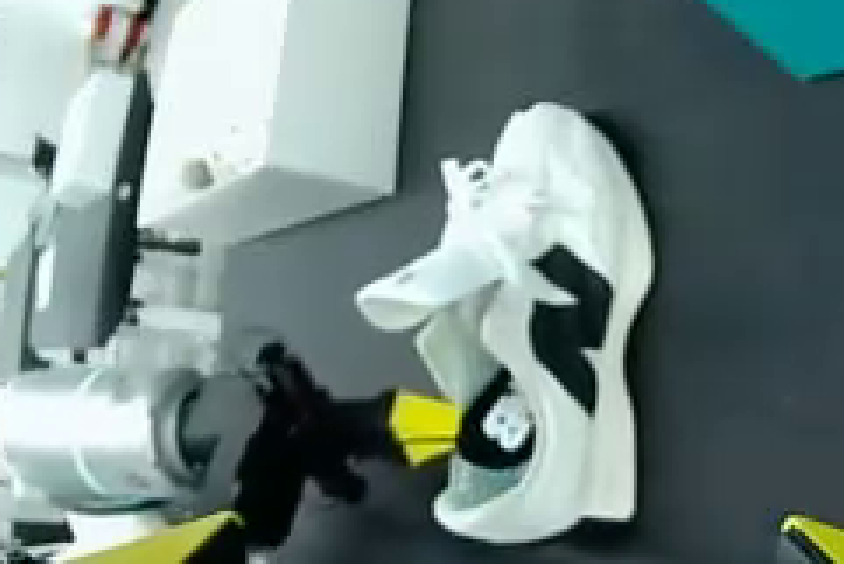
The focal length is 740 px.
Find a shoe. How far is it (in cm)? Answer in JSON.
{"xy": [523, 303], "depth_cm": 43.1}
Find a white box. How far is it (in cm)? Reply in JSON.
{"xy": [281, 57], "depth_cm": 61.6}
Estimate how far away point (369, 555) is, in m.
0.644
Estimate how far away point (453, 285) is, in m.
0.418
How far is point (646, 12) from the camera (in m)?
0.511
